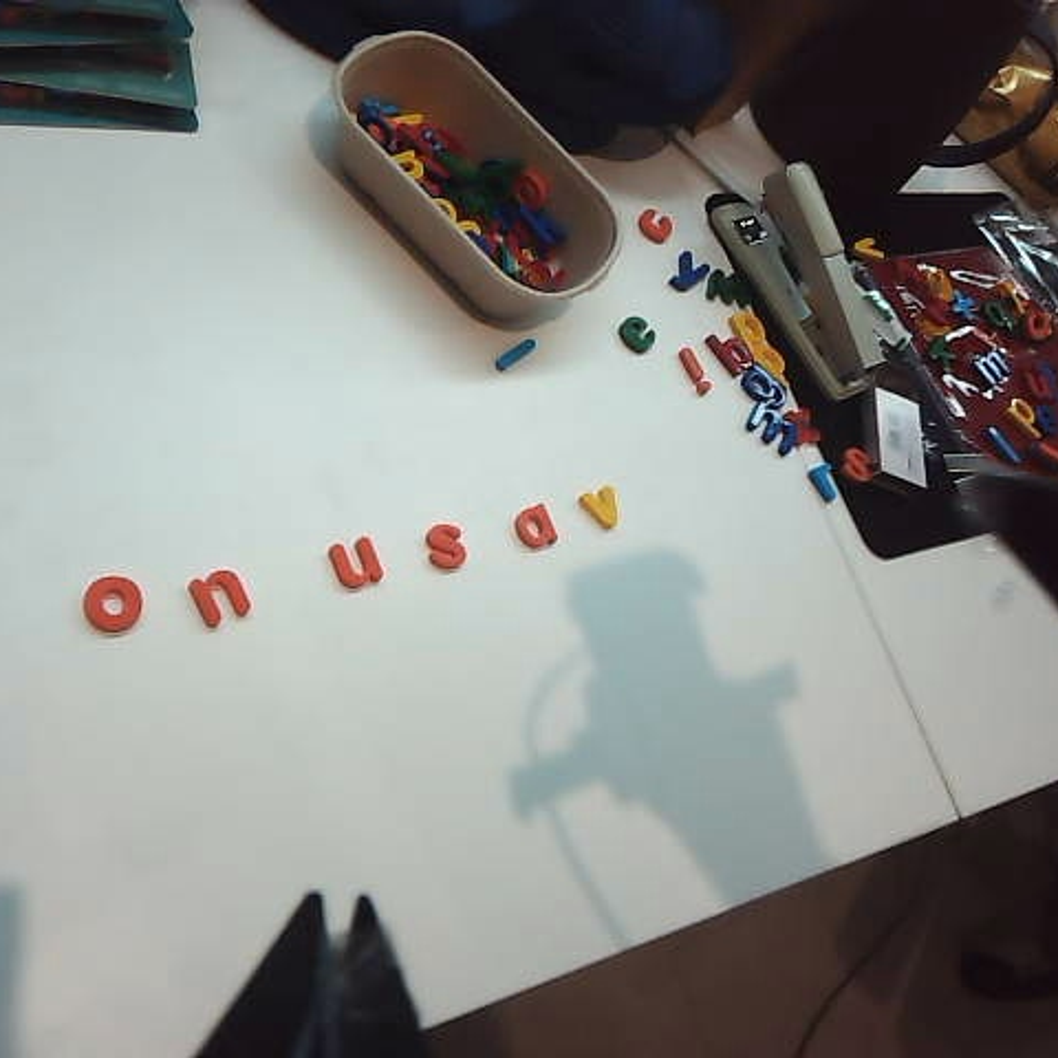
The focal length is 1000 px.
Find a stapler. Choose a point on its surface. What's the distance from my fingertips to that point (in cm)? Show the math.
Where the fingertips would meet: at (335, 932), depth ~ 9.5 cm
Stapler: at (818, 314), depth ~ 67.0 cm
Ahead = object depth - fingertip depth = 67.0 - 9.5 = 57.5 cm
Right of the fingertips ~ 26.6 cm
Down from the fingertips ~ -18.3 cm
Straight-line distance = sqrt(ahead**2 + right**2 + down**2) = sqrt(57.5**2 + 26.6**2 + (-18.3)**2) = 65.9 cm
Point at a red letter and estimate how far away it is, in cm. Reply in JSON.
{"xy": [225, 583], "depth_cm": 46.6}
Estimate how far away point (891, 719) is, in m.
0.590
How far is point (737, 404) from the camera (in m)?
0.650
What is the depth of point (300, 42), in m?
0.631
